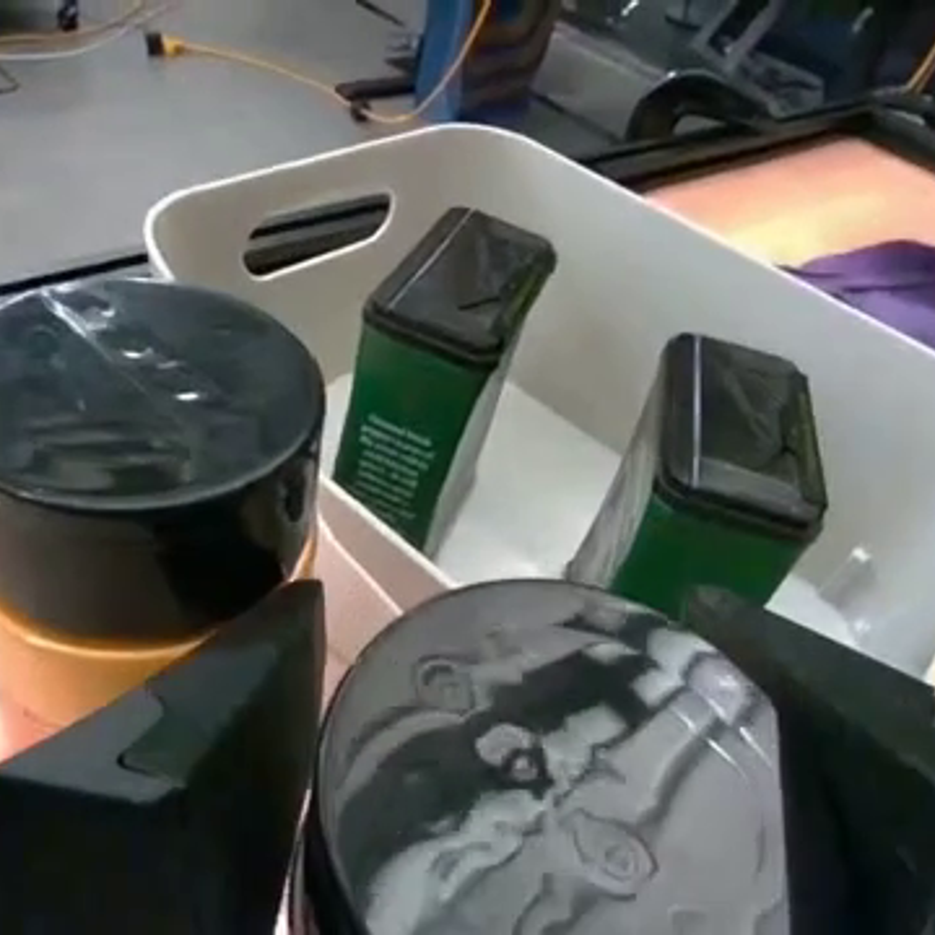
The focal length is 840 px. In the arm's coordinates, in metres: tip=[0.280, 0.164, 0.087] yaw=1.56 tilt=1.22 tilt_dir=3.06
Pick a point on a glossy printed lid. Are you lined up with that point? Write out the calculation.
Glossy printed lid: at (554, 757)
Where the gripper would land if it went straight down: (370, 917)
Error right in the image ≈ 0.001 m
Error up in the image ≈ -0.028 m (measured parallel to the ground, though from here the point appears above the landing spot)
Image right, in the arm's axes = (cos(yaw), sin(yaw)) = (cos(1.56), sin(1.56)) = (0.011, 1.000)
Image up, in the arm's axes = (-sin(yaw), cos(yaw)) = (-1.000, 0.011)
Move = error right × image right + error up × image up = 0.001 × (0.011, 1.000) + (-0.028) × (-1.000, 0.011) = (0.028, 0.001) m
New position = tip + move = (0.280, 0.164) + (0.028, 0.001) = (0.308, 0.165) m
Length of the move = √(0.028² + 0.001²) = 0.028 m
Lined up (within 0.02 m)? 0.028 ≥ 0.02, so no
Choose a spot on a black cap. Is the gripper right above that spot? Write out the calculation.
Black cap: at (125, 523)
Where the gripper would land if it went straight down: (370, 917)
Error right in the image ≈ -0.043 m
Error up in the image ≈ -0.005 m (measured parallel to the ground, though from here the point appears above the landing spot)
Image right, in the arm's axes = (cos(yaw), sin(yaw)) = (cos(1.56), sin(1.56)) = (0.011, 1.000)
Image up, in the arm's axes = (-sin(yaw), cos(yaw)) = (-1.000, 0.011)
Move = error right × image right + error up × image up = -0.043 × (0.011, 1.000) + (-0.005) × (-1.000, 0.011) = (0.005, -0.043) m
New position = tip + move = (0.280, 0.164) + (0.005, -0.043) = (0.285, 0.121) m
Length of the move = √(0.005² + (-0.043)²) = 0.043 m
Lined up (within 0.02 m)? 0.043 ≥ 0.02, so no
